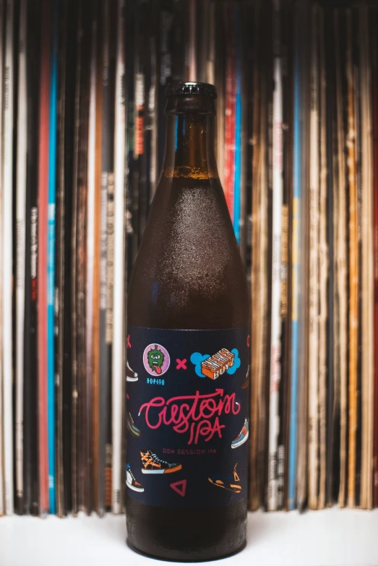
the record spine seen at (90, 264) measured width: 4 mm
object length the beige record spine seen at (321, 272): 310 mm
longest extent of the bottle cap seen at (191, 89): 28 mm
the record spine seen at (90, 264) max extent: 307 mm
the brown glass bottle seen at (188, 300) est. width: 65 mm
